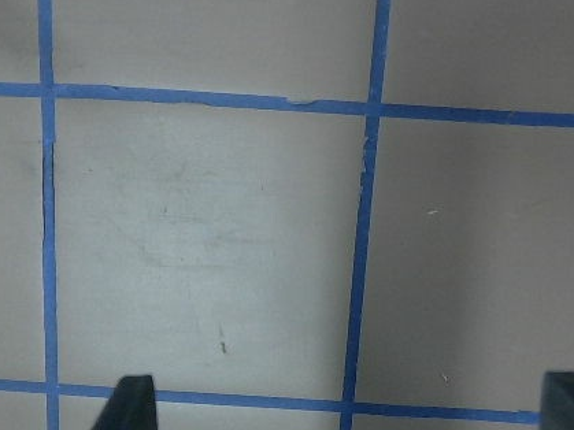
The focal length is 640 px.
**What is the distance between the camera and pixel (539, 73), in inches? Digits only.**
18.0

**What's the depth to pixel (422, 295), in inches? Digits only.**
19.3

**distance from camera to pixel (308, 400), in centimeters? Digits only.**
51.0

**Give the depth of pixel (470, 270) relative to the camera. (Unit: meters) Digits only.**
0.485

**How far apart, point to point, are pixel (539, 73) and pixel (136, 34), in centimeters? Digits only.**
28.9

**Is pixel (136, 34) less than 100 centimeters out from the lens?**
yes

